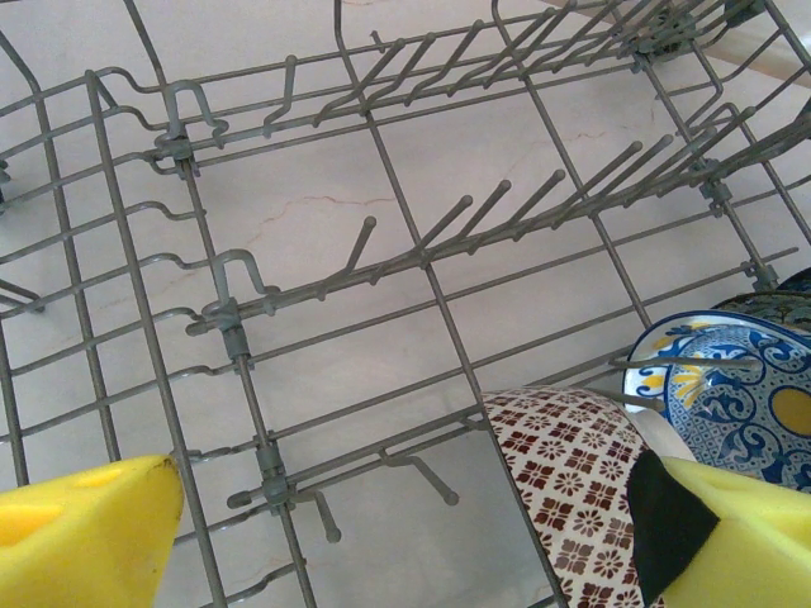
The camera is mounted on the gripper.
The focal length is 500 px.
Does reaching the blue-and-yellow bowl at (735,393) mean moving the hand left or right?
Right
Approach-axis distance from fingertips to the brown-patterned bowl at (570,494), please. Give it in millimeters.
47 millimeters
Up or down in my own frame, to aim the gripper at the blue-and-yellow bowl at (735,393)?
Down
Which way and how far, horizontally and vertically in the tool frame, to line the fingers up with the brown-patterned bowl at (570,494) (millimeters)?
Right by 53 millimeters; down by 55 millimeters
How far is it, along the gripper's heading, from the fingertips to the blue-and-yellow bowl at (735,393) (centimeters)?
14.1 centimeters
